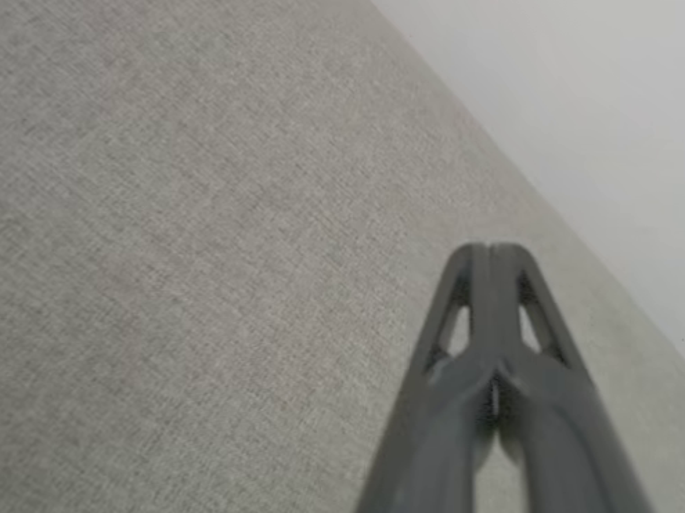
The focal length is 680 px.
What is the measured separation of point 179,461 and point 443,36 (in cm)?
48.9

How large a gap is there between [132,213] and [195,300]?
0.106 feet

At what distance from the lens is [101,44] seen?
9.76 inches

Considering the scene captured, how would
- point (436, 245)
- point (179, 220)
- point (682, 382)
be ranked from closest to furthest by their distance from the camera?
point (179, 220) → point (436, 245) → point (682, 382)

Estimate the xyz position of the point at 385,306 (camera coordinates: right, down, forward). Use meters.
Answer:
(0.018, 0.019, 0.276)

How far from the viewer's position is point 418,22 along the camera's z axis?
1.955 ft

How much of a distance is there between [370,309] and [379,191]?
6.6cm

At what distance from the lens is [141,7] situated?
0.270 m

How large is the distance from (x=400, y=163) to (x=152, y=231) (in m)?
0.146

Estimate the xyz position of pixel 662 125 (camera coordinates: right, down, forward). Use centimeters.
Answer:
(30.1, -12.2, 59.8)

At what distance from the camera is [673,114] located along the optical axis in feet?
1.928

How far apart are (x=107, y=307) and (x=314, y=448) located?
0.075m

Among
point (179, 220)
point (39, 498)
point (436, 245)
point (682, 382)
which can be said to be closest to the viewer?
point (39, 498)

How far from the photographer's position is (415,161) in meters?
0.351

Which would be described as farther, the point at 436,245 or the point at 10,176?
the point at 436,245

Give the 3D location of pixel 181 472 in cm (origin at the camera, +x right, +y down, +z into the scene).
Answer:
(-4.0, 5.6, 20.1)

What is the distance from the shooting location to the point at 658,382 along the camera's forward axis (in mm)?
426

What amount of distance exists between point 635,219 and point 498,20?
0.850 ft

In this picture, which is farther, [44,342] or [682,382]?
[682,382]

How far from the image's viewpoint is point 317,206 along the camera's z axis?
279 millimetres

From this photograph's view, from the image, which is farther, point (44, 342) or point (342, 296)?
point (342, 296)

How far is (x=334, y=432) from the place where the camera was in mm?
234

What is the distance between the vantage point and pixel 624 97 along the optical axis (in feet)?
1.935
